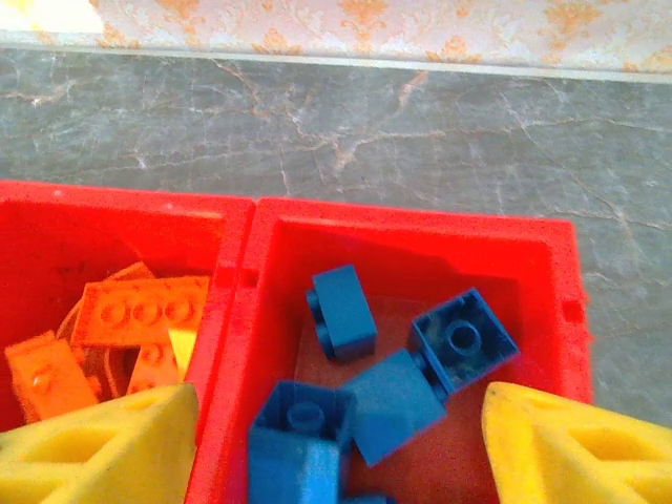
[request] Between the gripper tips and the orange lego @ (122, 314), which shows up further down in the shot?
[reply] The gripper tips
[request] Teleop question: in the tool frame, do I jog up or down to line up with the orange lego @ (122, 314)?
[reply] Down
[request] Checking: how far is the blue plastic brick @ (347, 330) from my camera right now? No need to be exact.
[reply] 17 cm
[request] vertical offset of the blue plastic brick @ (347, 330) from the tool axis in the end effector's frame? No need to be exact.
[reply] 3 cm down
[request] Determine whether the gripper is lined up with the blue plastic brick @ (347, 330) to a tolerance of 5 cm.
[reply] Yes
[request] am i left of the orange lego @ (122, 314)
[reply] No
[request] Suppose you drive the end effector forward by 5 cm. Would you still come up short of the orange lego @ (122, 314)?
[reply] Yes
